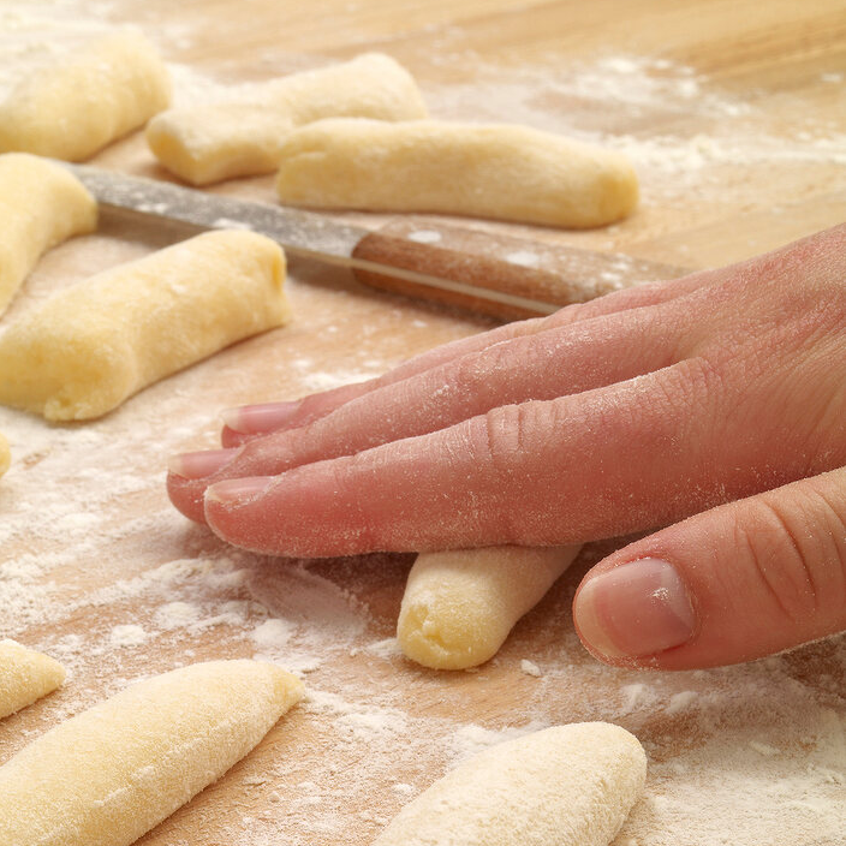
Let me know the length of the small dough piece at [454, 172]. About 8.1 cm.
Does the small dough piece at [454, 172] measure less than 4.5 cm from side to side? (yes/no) Yes.
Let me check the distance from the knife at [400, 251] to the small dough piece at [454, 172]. About 3.8 cm.
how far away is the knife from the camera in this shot About 42.6 cm.
